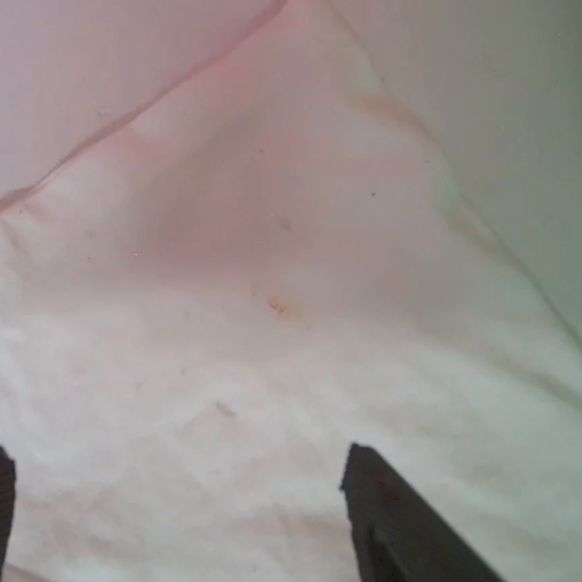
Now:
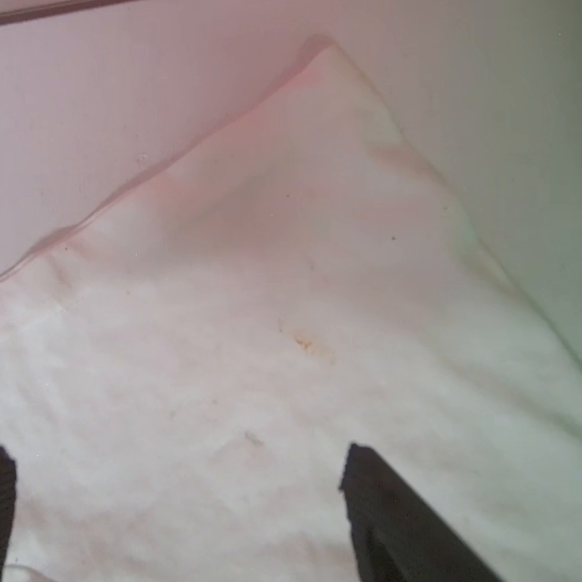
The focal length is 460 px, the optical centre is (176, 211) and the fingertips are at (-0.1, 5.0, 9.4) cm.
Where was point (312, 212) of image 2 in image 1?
[287, 167]
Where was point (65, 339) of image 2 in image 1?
[22, 310]
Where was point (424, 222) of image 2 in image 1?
[405, 176]
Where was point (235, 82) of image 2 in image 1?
[205, 28]
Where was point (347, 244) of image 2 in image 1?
[324, 201]
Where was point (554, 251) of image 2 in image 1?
[539, 205]
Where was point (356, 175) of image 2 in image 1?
[334, 127]
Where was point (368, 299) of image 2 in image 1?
[346, 260]
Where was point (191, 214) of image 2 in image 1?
[157, 171]
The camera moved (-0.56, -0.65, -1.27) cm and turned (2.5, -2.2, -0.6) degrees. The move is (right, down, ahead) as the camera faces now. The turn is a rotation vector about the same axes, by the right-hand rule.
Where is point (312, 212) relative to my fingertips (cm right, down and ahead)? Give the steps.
Match in image 1: (287, 167)
Lens distortion: small, but non-square pixels can throw off triangulation
Depth by eye ≈ 16.4 cm
Right of the camera = (x − centre x) × depth / focal length = (312 − 176) × 16.4 / 460 = 4.8 cm
Down from the camera = (y − centre y) × depth / focal length = (212 − 211) × 16.4 / 460 = 0.0 cm
From the fingertips = (right, down, depth) − fingertips = (4.8, 0.0, 16.4) − (-0.1, 5.0, 9.4) = (4.9, -5.0, 7.0) cm
Between the fingers? no
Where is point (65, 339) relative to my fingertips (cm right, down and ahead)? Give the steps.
Match in image 1: (22, 310)
Lens distortion: small
With the camera's turn undone = (22, 310) rotated by (-2.5, 2.2, 0.6) degrees = (39, 328)
Disparity in x = 39 − 65 = -26 px
Pixels from centre = 39 − 176 = -137 px
Depth = (focal length × move right − pixels from centre × move ahead) / disparity = (460 × (-0.56) − (-137) × (-1.27)) / (-26) = (-257.6 − 173.99) / (-26) = -431.59 / (-26) = 16.6 cm
Right of the camera ≈ -4.0 cm
Down from the camera ≈ 4.3 cm
From the fingertips = (right, down, depth) − fingertips = (-4.0, 4.3, 16.6) − (-0.1, 5.0, 9.4) = (-3.9, -0.7, 7.2) cm
Between the fingers? no
